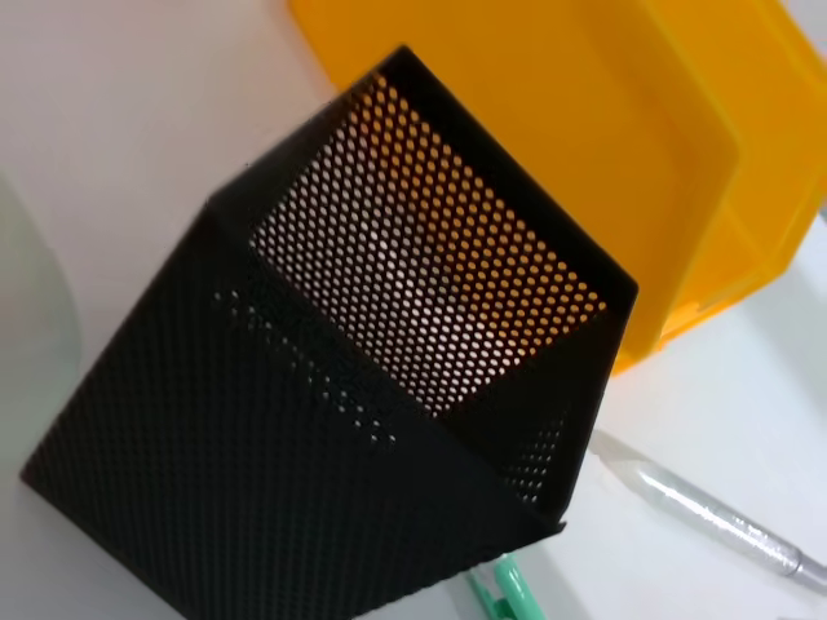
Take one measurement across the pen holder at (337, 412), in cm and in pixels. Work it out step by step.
Real size ≈ 12.5 cm
Edge pixels: (153, 588), (552, 202)
Size in pixels = √((552 - 153)² + (588 - 202)²) = 555 px
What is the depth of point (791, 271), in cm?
51.1
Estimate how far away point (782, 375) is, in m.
0.43
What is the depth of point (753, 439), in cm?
38.2
